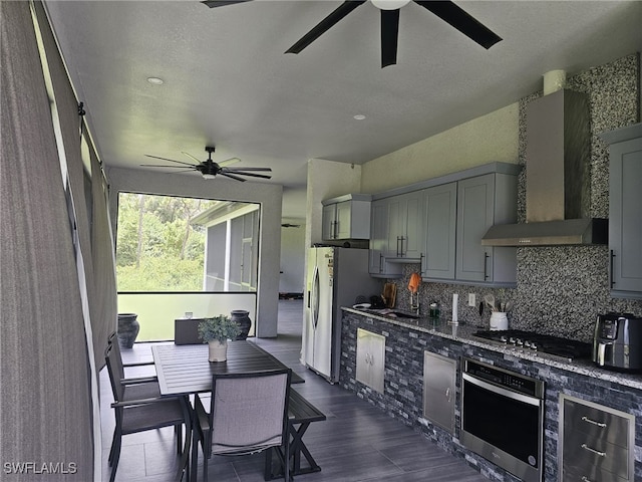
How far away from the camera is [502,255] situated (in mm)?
3715

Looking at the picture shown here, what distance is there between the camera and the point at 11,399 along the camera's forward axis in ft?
4.03

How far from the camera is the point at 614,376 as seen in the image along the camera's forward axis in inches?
92.0

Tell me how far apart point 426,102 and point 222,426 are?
3.29m

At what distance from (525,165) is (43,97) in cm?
360

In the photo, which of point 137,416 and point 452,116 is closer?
point 137,416

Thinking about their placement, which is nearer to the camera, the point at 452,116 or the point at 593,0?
the point at 593,0

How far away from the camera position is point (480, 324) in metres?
4.12

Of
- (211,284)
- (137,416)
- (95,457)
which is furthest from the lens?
(211,284)

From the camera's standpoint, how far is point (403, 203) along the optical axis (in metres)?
4.97

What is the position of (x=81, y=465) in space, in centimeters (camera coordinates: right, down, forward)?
(-107, 100, 187)

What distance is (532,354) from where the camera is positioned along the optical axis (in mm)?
2818

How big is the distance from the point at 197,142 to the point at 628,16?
15.4 feet

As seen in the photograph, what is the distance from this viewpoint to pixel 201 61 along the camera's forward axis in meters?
3.29

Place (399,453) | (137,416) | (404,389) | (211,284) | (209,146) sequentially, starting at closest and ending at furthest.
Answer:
(137,416) → (399,453) → (404,389) → (209,146) → (211,284)

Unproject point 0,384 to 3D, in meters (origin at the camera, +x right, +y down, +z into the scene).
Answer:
(-0.92, 0.41, 1.20)

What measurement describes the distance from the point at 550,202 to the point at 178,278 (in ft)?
21.4

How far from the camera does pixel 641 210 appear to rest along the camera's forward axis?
8.28 feet

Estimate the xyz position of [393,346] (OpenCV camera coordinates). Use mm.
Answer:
(757, 1102, 4348)

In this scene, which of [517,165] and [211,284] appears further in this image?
[211,284]

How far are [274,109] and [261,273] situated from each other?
4.47 m

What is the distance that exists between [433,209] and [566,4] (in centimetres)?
225

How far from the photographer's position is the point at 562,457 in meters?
2.63
